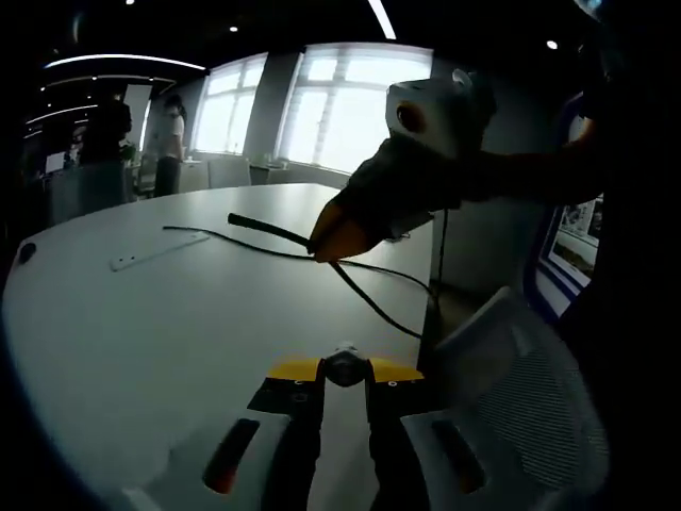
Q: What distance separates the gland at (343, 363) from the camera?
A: about 11.2 centimetres
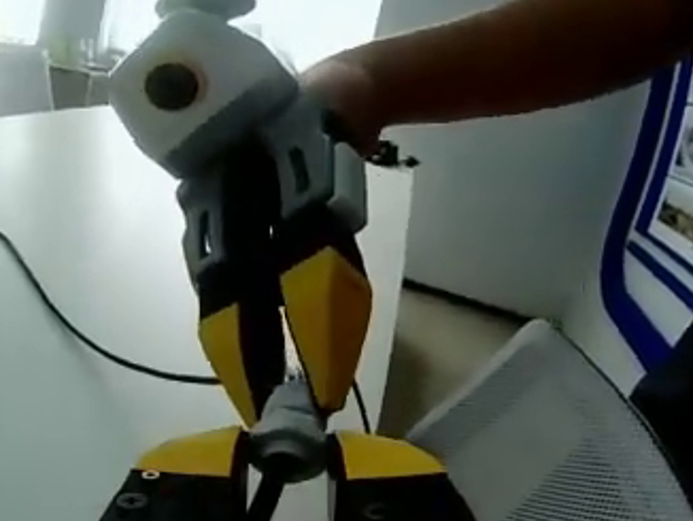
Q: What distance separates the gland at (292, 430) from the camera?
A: about 11.2 centimetres
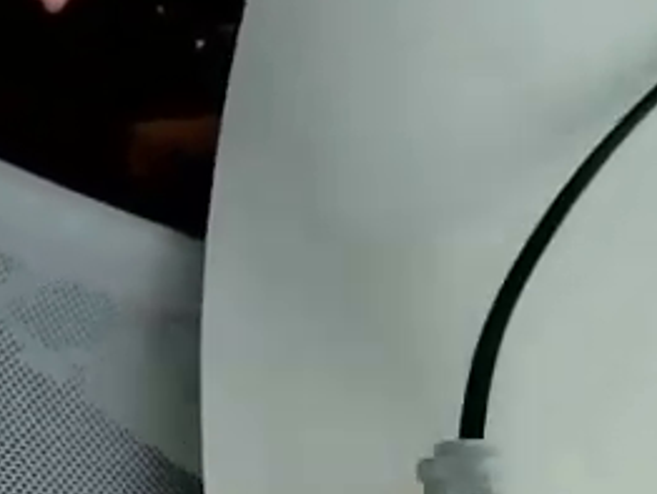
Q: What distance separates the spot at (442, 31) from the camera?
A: about 26.8 centimetres
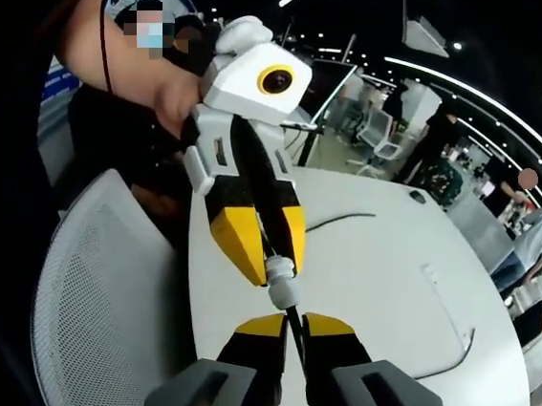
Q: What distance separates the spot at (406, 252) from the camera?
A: about 47.0 centimetres
